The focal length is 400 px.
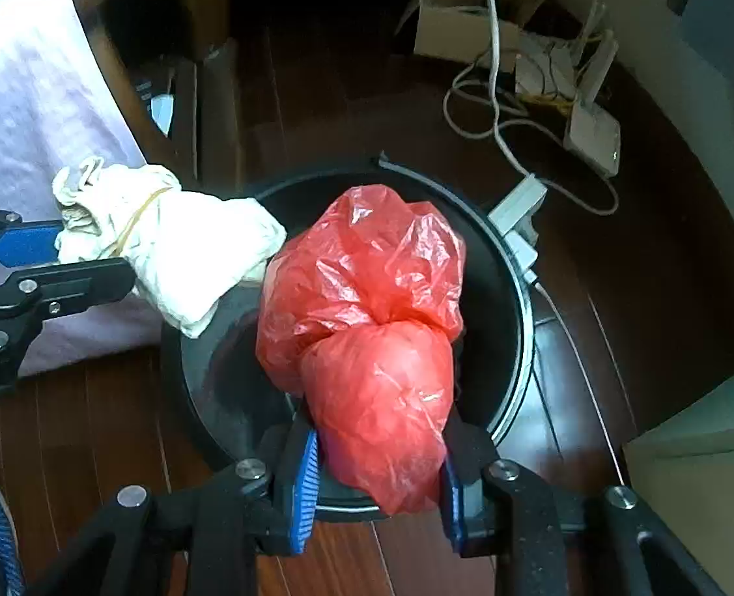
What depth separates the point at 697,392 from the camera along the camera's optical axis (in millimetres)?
436

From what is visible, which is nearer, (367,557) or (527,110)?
(367,557)

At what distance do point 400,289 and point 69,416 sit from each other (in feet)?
1.918

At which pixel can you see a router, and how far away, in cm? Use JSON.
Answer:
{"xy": [591, 133], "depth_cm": 55.5}

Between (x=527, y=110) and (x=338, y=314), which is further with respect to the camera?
(x=527, y=110)

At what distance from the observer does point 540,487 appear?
2.76 inches

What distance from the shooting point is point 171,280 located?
0.423 ft

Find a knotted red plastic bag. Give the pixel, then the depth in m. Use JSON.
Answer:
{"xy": [369, 335], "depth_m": 0.095}

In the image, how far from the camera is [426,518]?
0.407m

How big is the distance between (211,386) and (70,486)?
39.6 centimetres

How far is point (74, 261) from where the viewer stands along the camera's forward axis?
0.126m

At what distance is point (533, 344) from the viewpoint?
0.766 feet

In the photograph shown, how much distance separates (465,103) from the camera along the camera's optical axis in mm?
625

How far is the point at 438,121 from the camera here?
0.610 m

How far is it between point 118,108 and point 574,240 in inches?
22.27

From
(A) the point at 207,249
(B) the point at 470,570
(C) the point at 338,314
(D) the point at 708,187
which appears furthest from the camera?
(D) the point at 708,187

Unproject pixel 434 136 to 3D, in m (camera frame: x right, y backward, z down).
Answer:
(0.108, -0.598, -0.257)

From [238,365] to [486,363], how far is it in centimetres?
19.9

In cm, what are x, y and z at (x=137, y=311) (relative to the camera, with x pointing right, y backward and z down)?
(-23.8, -36.7, 1.5)
